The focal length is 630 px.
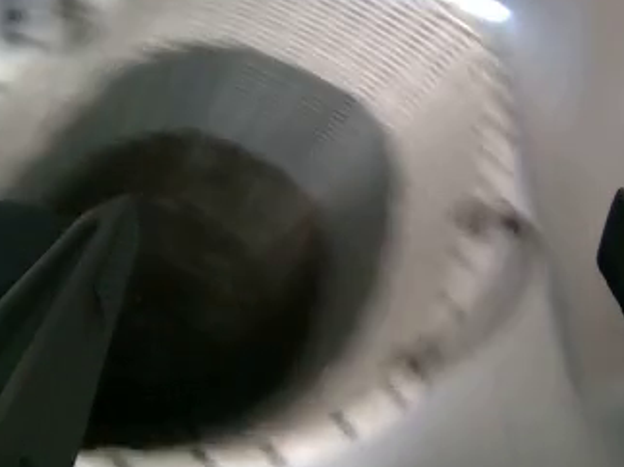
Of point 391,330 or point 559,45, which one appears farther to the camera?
point 559,45

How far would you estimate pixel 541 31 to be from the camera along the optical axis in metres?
1.167

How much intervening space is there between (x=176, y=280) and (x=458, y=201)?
37.4 centimetres

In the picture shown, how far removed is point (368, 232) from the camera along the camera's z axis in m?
0.663

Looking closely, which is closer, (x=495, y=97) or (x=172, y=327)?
(x=495, y=97)

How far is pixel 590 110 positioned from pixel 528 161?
0.459ft

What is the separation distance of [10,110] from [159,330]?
386 millimetres

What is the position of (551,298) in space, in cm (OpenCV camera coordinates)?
(41.5, 11.2, 108.2)

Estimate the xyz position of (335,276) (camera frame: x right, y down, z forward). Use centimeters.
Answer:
(2.5, 4.7, 69.3)

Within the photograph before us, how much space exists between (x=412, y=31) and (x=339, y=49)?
7.0cm

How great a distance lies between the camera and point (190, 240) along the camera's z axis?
754mm

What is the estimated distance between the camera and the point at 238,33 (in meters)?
0.567

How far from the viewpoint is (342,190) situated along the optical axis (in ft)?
2.356

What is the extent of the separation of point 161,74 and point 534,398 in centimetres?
76.5

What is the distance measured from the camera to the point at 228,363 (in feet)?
2.453

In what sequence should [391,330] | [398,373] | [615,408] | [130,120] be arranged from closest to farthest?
[398,373], [391,330], [130,120], [615,408]

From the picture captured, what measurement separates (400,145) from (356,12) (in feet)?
0.493

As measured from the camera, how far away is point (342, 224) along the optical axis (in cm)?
71.9

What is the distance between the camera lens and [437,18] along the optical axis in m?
0.558

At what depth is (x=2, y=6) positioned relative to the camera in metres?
0.813

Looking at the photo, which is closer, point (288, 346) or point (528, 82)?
point (288, 346)

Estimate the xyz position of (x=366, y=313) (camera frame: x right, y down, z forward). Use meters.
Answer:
(0.049, 0.072, 0.571)

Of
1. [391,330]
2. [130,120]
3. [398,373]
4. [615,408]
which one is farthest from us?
[615,408]
